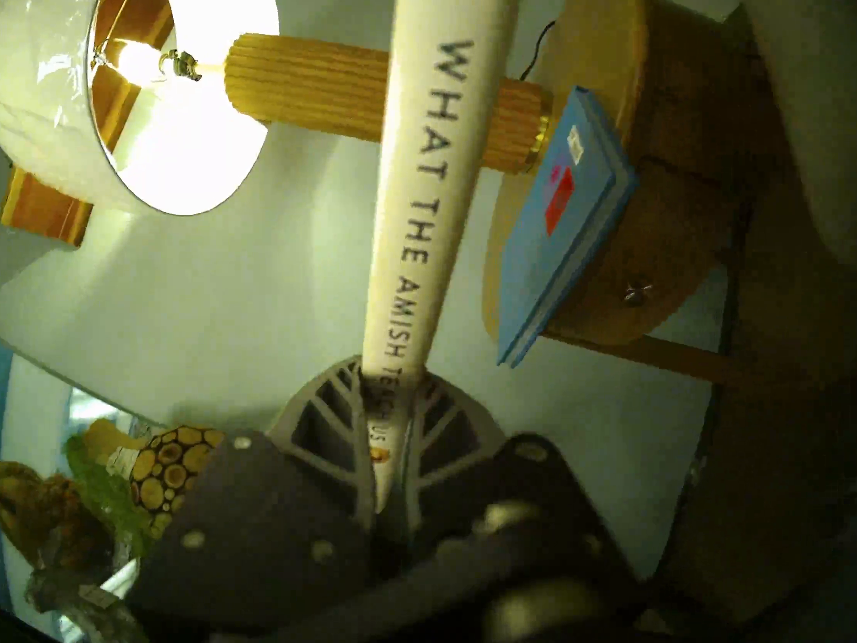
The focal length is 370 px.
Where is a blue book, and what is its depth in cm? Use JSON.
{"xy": [585, 184], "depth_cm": 23.6}
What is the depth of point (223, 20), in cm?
66.0
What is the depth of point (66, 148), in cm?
38.6
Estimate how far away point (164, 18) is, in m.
0.96
